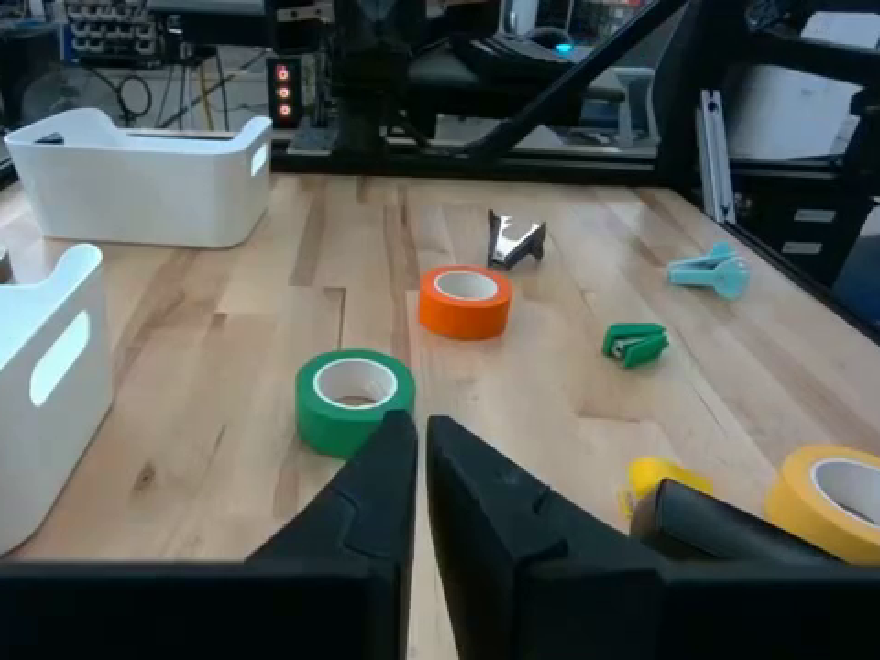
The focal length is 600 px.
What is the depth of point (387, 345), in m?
0.379
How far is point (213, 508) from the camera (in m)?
0.259
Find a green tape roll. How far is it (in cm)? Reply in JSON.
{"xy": [354, 374], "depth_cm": 31.8}
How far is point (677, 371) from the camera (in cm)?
36.7
